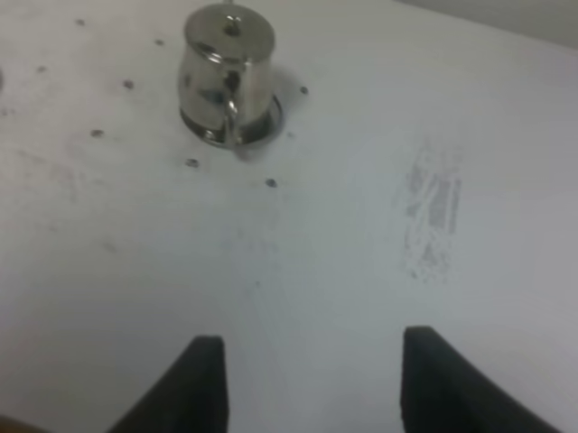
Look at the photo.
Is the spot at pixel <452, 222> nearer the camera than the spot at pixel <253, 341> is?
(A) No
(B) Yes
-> (A)
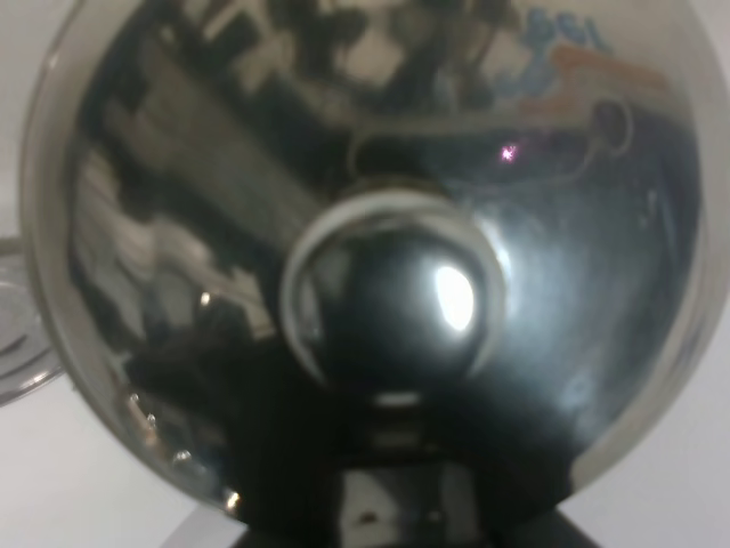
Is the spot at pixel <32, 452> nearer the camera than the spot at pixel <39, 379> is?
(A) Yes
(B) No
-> (B)
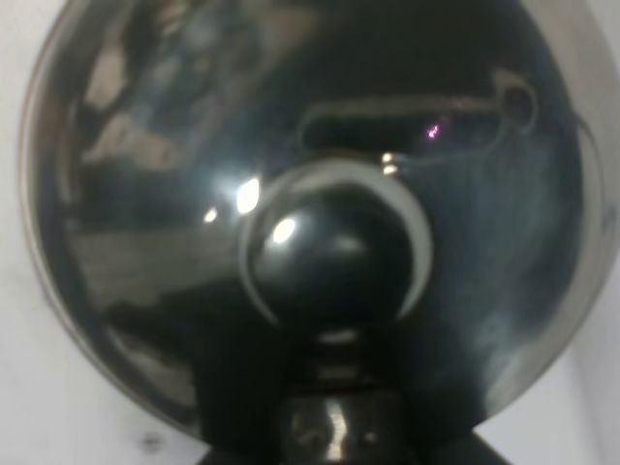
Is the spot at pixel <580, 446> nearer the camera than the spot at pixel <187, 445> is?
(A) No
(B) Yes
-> (A)
